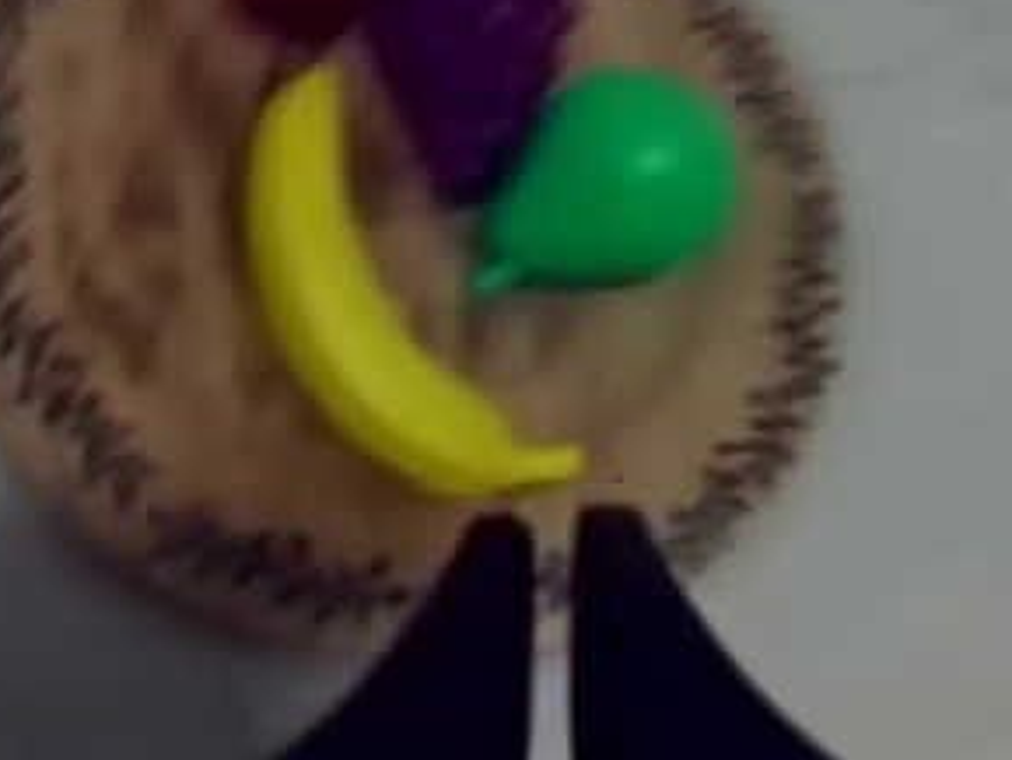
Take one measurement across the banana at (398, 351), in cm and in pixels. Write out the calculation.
True size: about 12.6 cm
Edge pixels: (255, 126), (489, 493)
Size in pixels = sqrt((489 - 255)^2 + (493 - 126)^2) = 435 px
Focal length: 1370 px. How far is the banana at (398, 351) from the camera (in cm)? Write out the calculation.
Distance from the camera = focal length * true size / size in pixels = 1370 * 12.6 / 435 = 39.7 cm
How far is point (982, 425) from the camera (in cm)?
47.6
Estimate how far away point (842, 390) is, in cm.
45.9
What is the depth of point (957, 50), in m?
0.530
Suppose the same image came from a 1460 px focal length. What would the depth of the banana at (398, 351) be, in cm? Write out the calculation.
Distance from the camera = focal length * true size / size in pixels = 1460 * 12.6 / 435 = 42.3 cm
